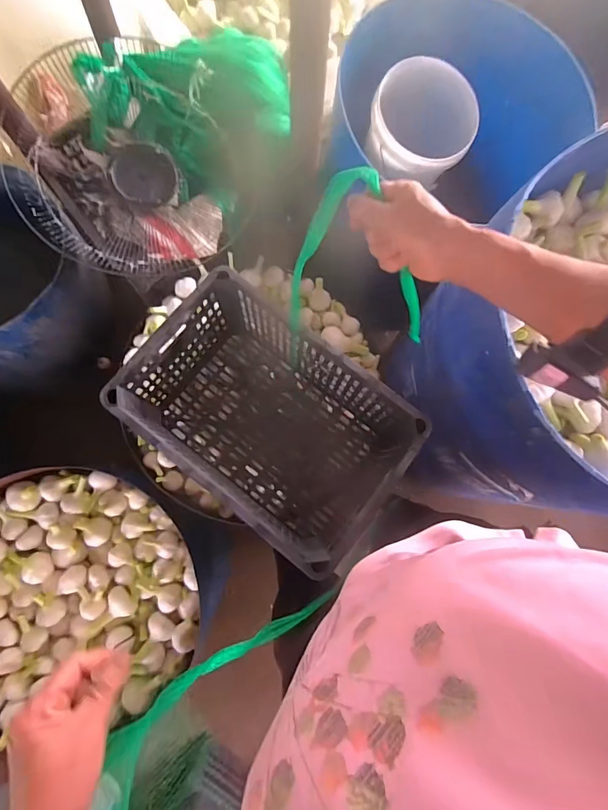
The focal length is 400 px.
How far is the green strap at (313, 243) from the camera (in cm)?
54.0
